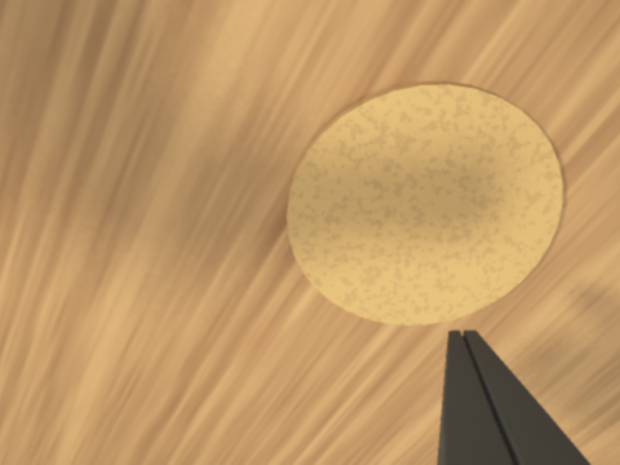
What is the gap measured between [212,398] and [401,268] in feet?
0.347

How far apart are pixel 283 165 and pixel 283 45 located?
37 millimetres

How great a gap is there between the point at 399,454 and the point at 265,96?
0.183 meters

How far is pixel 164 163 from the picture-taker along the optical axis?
6.41 inches

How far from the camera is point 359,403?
22.2cm

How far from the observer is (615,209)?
0.167 meters

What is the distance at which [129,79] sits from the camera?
14.9 cm

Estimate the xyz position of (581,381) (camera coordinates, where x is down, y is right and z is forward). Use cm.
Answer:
(6.6, 12.0, 21.2)

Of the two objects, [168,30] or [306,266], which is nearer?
[168,30]

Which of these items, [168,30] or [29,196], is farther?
[29,196]

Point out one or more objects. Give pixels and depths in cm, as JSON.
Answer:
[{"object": "coaster", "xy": [424, 203], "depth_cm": 16.3}]

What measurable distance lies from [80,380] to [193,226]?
0.095 metres

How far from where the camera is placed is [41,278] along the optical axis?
0.617ft

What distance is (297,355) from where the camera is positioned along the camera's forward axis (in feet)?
0.679

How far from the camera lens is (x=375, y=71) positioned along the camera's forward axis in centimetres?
14.5

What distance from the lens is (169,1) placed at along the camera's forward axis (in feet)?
0.452

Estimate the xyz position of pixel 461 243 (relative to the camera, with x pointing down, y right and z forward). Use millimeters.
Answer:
(4, 53, 171)
